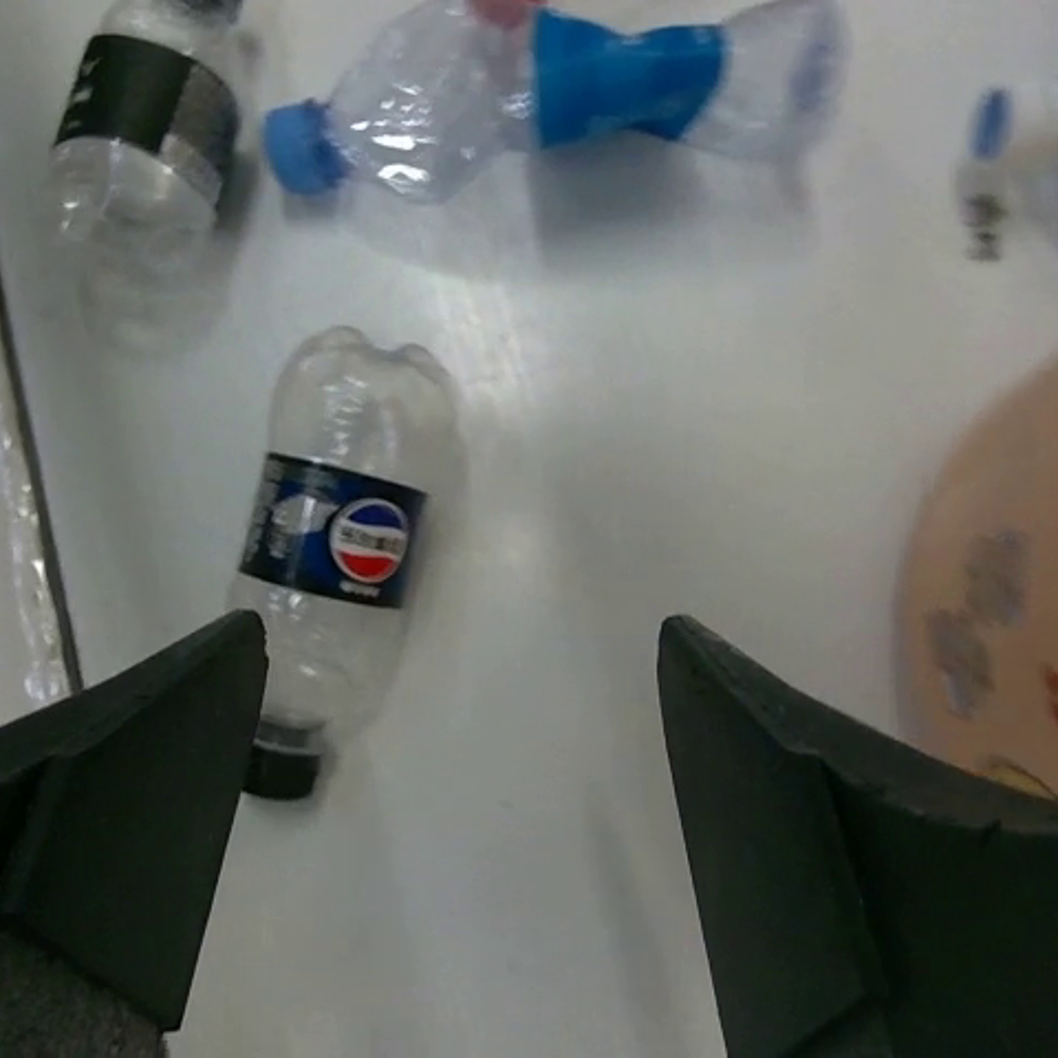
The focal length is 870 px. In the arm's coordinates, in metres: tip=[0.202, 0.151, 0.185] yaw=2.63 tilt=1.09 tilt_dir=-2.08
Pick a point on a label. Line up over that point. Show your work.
Label: at (331, 530)
Where the gripper would land: (483, 674)
Error right in the image ≈ -0.047 m
Error up in the image ≈ 0.043 m
Image right, in the arm's axes = (cos(yaw), sin(yaw)) = (cos(2.63), sin(2.63)) = (-0.872, 0.490)
Image up, in the arm's axes = (-sin(yaw), cos(yaw)) = (-0.490, -0.872)
Move = error right × image right + error up × image up = -0.047 × (-0.872, 0.490) + 0.043 × (-0.490, -0.872) = (0.020, -0.061) m
Goal = tip + move = (0.202, 0.151) + (0.020, -0.061) = (0.222, 0.090) m
Length of the move = √(0.020² + (-0.061)²) = 0.064 m
Lined up already (within 0.02 m)? 0.064 ≥ 0.02, so no
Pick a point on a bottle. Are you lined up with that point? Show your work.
Bottle: at (362, 457)
Where the gripper would land: (483, 674)
Error right in the image ≈ -0.037 m
Error up in the image ≈ 0.066 m
Image right, in the arm's axes = (cos(yaw), sin(yaw)) = (cos(2.63), sin(2.63)) = (-0.872, 0.490)
Image up, in the arm's axes = (-sin(yaw), cos(yaw)) = (-0.490, -0.872)
Move = error right × image right + error up × image up = -0.037 × (-0.872, 0.490) + 0.066 × (-0.490, -0.872) = (0.000, -0.076) m
Goal = tip + move = (0.202, 0.151) + (0.000, -0.076) = (0.202, 0.075) m
Length of the move = √(0.000² + (-0.076)²) = 0.076 m
Lined up (within 0.02 m)? 0.076 ≥ 0.02, so no
